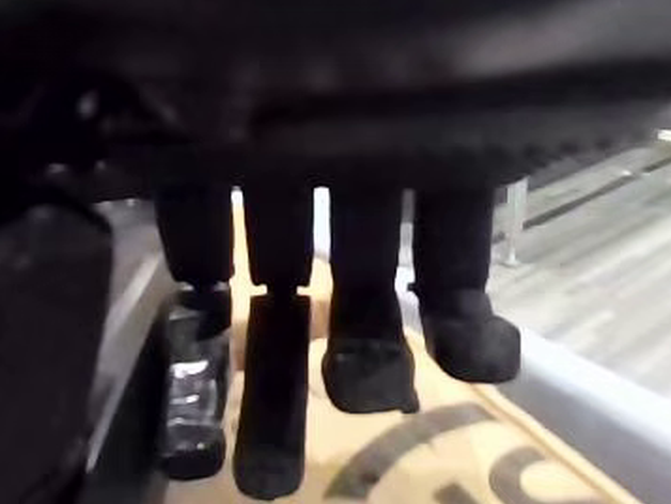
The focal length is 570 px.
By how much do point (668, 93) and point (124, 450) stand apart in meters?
0.092

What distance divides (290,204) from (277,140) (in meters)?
0.049

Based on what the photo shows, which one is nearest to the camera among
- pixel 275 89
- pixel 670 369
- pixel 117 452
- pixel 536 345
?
pixel 275 89

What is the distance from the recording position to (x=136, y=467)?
9.9 cm

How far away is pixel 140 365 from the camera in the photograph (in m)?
0.100

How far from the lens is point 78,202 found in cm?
6.2

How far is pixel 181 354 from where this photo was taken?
0.347 ft

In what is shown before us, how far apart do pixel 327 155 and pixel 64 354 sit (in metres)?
0.039

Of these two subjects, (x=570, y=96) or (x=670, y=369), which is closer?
(x=570, y=96)

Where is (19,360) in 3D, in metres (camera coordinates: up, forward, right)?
(-0.012, 0.059, -0.035)

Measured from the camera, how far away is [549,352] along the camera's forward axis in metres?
0.209

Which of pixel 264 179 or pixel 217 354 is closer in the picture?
pixel 264 179

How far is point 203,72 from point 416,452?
0.120 m

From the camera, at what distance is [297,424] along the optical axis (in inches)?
3.98

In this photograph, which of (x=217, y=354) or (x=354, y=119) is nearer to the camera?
(x=354, y=119)

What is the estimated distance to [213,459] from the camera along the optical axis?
0.321 ft

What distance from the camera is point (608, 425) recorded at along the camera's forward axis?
0.587 feet

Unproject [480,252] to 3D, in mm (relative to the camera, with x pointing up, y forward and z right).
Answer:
(-1, 115, 28)

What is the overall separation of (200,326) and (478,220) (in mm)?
57

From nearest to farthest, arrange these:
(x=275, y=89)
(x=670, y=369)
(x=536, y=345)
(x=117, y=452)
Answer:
(x=275, y=89)
(x=117, y=452)
(x=536, y=345)
(x=670, y=369)

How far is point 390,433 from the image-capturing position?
5.98 inches

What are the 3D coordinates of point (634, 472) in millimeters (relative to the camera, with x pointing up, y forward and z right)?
(-65, 171, 87)

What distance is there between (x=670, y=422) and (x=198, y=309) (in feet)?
0.485
